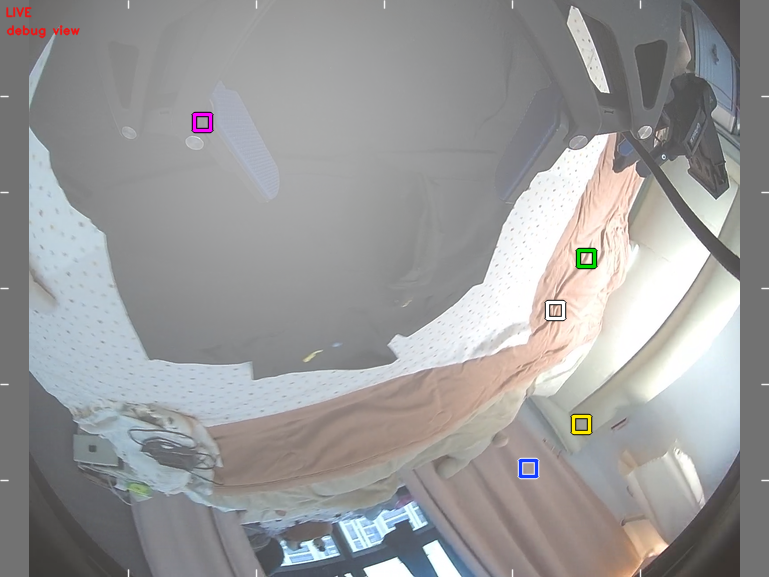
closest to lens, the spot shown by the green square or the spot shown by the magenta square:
the spot shown by the magenta square
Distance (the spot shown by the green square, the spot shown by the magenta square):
87.7 centimetres
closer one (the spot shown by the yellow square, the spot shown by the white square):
the spot shown by the white square
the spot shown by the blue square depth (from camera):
112.1 centimetres
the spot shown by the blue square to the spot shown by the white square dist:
105.7 centimetres
